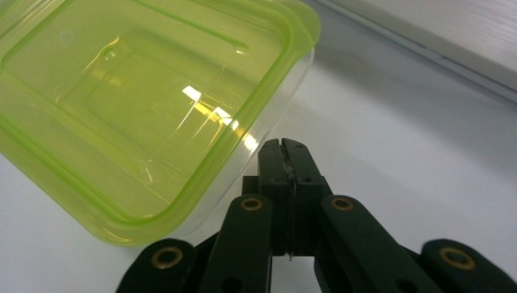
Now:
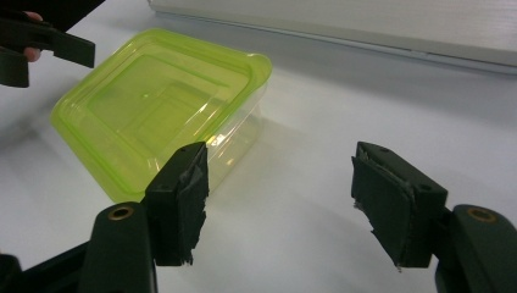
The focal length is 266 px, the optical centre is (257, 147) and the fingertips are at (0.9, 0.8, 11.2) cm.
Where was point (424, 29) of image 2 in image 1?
[450, 25]
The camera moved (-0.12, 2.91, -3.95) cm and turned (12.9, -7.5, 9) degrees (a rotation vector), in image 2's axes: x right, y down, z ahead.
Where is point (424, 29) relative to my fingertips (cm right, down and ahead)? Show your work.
In image 1: (450, 25)
Lens distortion: small
Corrected for the turn = (450, 25) rotated by (-12.9, 7.5, -9) degrees = (470, 52)
Parallax in x = 470 - 424 = 46 px
Pixels from centre = 470 - 257 = 213 px
Depth = (focal length * move right - pixels from centre * move ahead) / parallax = (266 * (-0.12) - 213 * (-3.95)) / 46 = (-31.92 - (-841.35)) / 46 = 809.43 / 46 = 17.6 cm
Right of the camera ≈ 11.2 cm
Down from the camera ≈ -7.9 cm
From the fingertips = (right, down, depth) - fingertips = (11.2, -7.9, 17.6) - (0.9, 0.8, 11.2) = (10.3, -8.7, 6.4) cm
Would closing now pinch that exact spot? no
